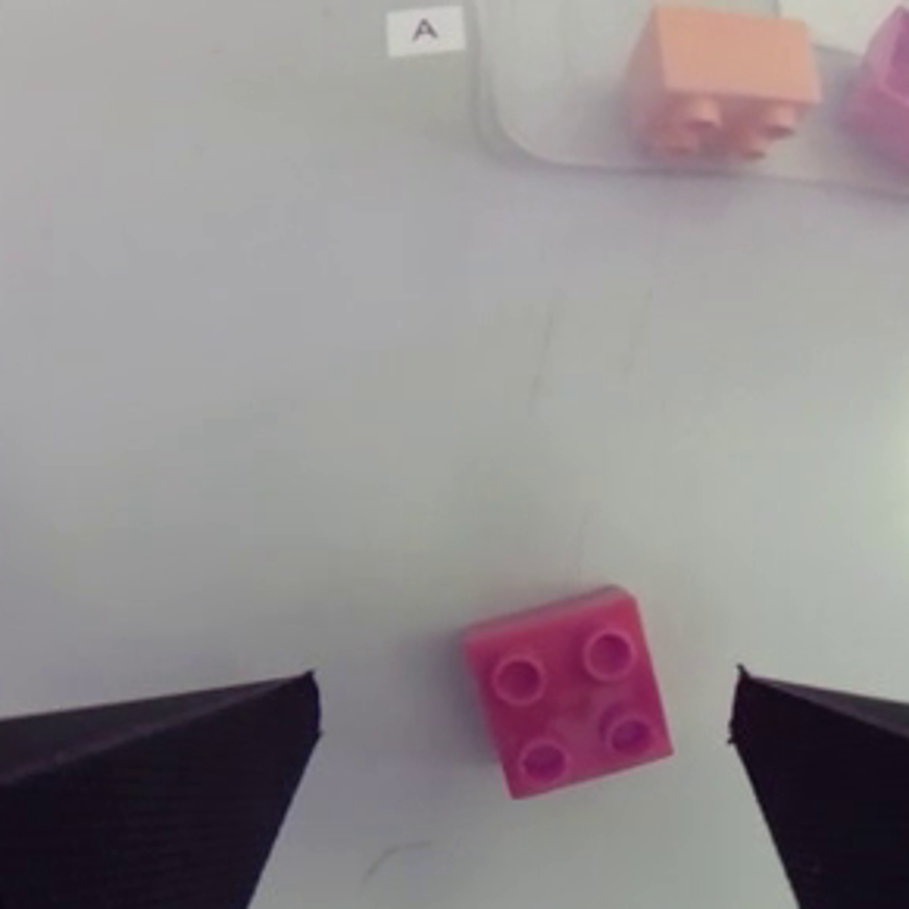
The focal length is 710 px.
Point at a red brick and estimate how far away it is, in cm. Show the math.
Position in the image: (570, 688)
Edge pixels: (481, 716), (652, 668)
Span in pixels = √((652 − 481)² + (716 − 668)²) = 178 px
Real span ≈ 3.3 cm
Depth = focal length × real span ÷ span in pixels = 710 × 3.3 ÷ 178 = 13.2 cm
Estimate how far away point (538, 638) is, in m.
0.124
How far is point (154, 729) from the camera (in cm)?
7.0
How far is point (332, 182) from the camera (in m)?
0.140
